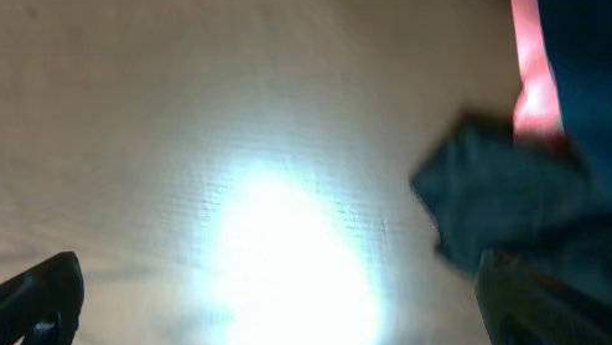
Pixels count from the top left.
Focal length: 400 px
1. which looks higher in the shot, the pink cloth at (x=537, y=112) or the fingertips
the pink cloth at (x=537, y=112)
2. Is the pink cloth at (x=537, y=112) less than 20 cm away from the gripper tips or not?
yes
